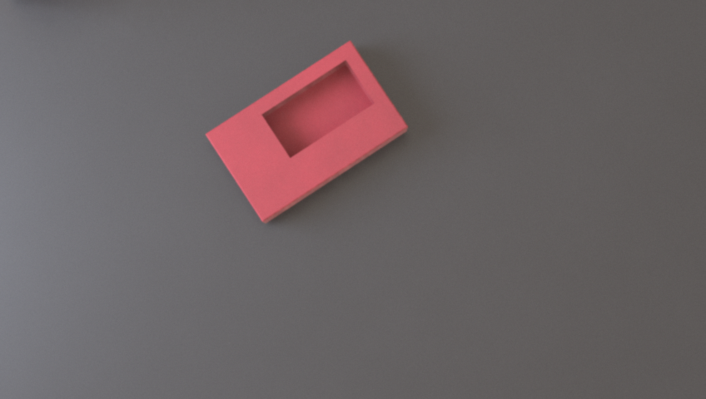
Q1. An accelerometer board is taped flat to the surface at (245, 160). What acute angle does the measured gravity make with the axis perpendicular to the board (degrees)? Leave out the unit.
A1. 0

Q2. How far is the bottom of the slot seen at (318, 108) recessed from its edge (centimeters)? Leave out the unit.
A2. 0.9

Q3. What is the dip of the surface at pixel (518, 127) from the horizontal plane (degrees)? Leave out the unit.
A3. 0

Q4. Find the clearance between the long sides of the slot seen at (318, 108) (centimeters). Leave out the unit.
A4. 2.2

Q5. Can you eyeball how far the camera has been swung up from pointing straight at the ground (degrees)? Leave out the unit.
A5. 4

